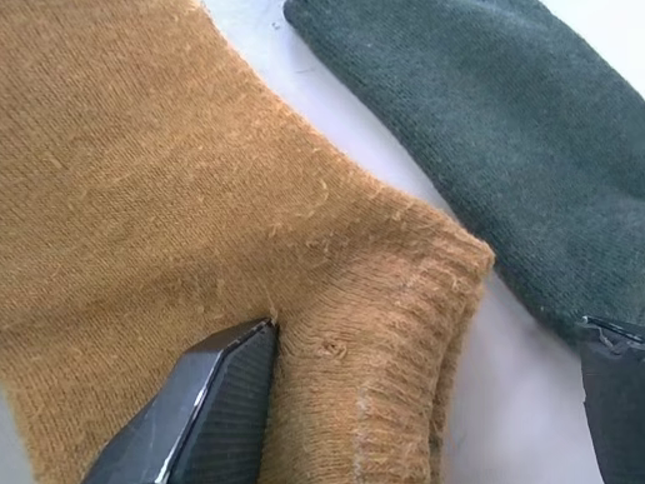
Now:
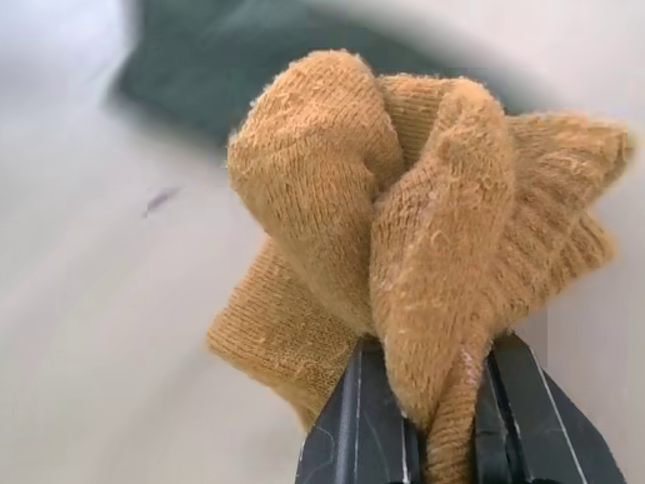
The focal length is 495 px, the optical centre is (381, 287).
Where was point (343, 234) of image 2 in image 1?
moved
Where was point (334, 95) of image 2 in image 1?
out of view
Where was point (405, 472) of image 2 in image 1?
on the gripper
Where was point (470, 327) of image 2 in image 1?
moved
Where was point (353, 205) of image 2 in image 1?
out of view
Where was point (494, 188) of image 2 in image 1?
moved
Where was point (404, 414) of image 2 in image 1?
moved
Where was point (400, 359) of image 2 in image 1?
moved
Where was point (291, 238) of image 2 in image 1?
moved
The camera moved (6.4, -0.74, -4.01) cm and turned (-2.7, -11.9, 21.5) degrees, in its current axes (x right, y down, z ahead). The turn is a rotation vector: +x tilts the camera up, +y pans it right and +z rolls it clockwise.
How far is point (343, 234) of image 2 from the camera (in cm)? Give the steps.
In image 1: it moved, so can't triangulate
Estimated depth ≈ 7.7 cm
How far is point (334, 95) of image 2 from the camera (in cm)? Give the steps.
In image 1: out of view, so can't triangulate
Estimated depth ≈ 8.3 cm
